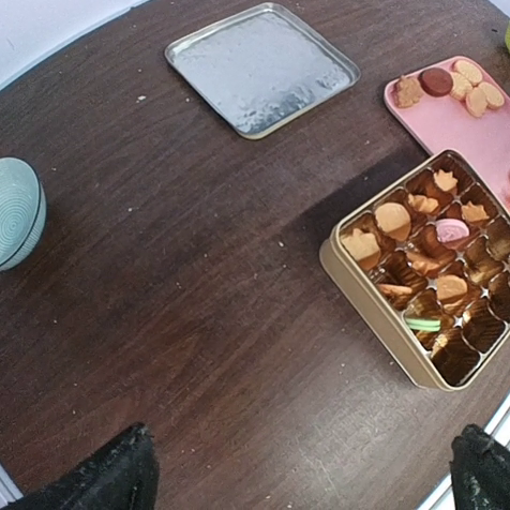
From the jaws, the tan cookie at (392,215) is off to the right as seen in the photo.
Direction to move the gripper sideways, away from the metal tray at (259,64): right.
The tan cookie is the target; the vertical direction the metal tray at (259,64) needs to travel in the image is down.
